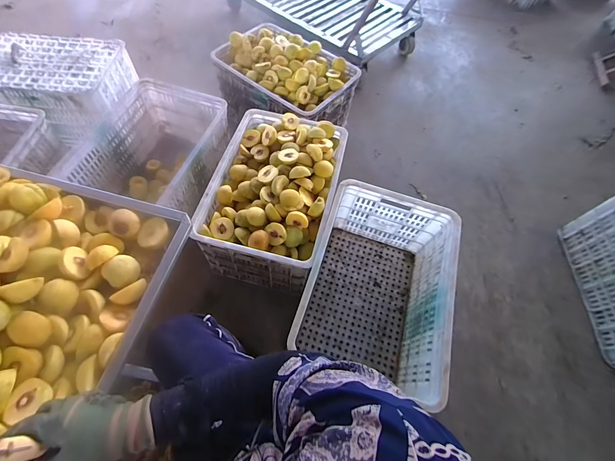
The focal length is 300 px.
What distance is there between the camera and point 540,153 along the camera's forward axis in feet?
4.32

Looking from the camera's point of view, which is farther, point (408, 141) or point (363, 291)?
point (408, 141)

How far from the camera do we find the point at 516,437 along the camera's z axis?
86.7 centimetres

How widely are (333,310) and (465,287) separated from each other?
0.46 meters

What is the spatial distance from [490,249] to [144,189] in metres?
1.28

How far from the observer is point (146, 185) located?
1.11 m

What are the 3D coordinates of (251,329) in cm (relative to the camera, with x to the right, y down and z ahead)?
(-18.6, 32.1, 96.3)

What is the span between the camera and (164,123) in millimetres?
1209

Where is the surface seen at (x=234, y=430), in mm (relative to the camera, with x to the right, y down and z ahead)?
(-118, 317, 473)

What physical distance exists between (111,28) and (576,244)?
2344 millimetres

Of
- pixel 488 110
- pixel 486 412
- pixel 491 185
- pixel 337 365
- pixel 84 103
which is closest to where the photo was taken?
pixel 337 365

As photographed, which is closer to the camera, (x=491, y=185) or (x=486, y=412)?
(x=486, y=412)

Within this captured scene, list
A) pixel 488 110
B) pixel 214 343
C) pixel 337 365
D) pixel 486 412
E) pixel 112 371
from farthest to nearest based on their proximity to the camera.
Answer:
pixel 488 110, pixel 486 412, pixel 214 343, pixel 112 371, pixel 337 365

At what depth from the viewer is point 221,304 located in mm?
974

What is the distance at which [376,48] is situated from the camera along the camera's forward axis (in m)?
1.38

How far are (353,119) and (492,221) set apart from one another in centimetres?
72.2

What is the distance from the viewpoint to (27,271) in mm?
505

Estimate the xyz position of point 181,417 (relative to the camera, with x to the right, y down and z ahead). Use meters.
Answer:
(-0.146, 0.216, 0.340)

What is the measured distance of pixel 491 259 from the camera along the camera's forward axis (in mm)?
1091

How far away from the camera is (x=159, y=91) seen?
105.7 cm

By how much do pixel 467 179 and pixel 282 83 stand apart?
0.86 m

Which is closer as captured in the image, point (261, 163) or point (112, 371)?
point (112, 371)

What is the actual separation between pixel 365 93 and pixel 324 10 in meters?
0.50
